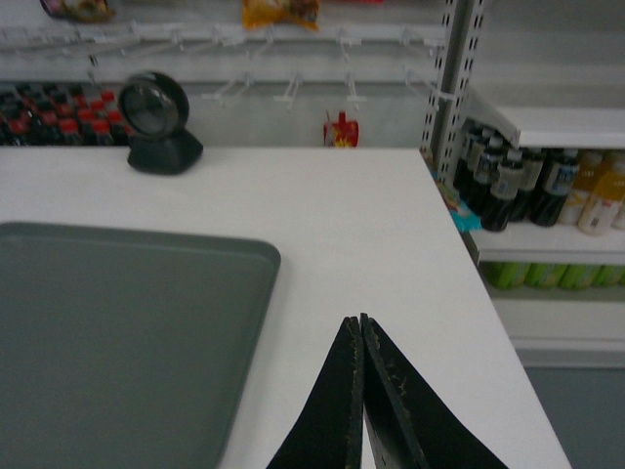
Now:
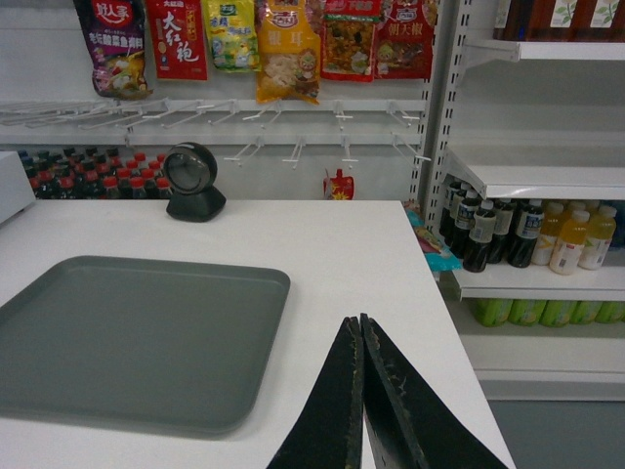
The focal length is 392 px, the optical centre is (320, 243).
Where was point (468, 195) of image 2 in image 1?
[491, 144]
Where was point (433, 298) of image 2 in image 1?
[467, 279]
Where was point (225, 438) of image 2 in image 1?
out of view
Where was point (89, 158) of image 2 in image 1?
[46, 98]
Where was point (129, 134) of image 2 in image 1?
[93, 68]
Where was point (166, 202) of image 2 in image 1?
[127, 150]
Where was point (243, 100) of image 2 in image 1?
[227, 25]
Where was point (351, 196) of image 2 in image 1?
[355, 144]
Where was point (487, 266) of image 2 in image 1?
[508, 225]
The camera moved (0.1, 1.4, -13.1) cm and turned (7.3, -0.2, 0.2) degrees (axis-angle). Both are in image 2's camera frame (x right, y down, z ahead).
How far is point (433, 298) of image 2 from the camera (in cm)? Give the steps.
Match in image 1: (467, 279)
Lens distortion: small
Without the rotation = (467, 279) rotated by (-7.3, 0.2, -0.2) degrees = (472, 330)
Disparity in x = 472 - 433 = 39 px
Pixels from centre = 472 - 320 = 152 px
Depth = (focal length * move right - pixels from centre * move ahead) / disparity = (392 * 0.1 - 152 * (-13.1)) / 39 = (39.2 - (-1991.2)) / 39 = 2030.4 / 39 = 52.1 cm
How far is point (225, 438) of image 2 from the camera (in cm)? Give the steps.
Match in image 1: out of view, so can't triangulate
Depth ≈ 34.2 cm
